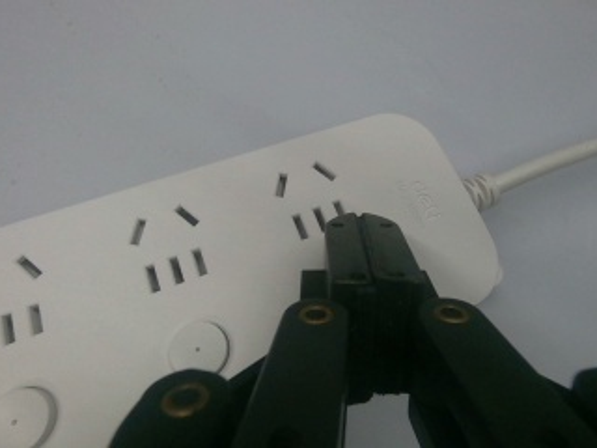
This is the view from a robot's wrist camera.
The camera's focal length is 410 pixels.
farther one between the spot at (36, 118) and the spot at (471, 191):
The spot at (36, 118)
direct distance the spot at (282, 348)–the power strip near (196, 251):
5.7 cm
